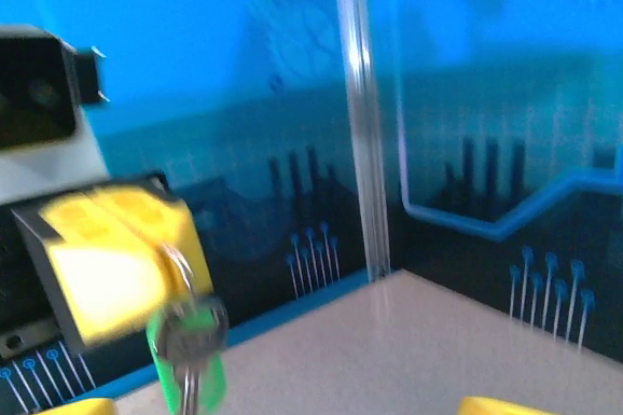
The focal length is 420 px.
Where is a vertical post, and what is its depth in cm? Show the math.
Pixel: (360, 81)
Opposite edges: (351, 140), (380, 137)
Size in the image = √((380 - 351)² + (140 - 137)²) = 29 px
Physical size ≈ 5.8 cm
Distance = focal length · physical size / size in the image = 420 · 5.8 / 29 = 84.0 cm
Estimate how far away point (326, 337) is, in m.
0.755
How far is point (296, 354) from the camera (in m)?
0.728
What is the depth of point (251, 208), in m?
0.799
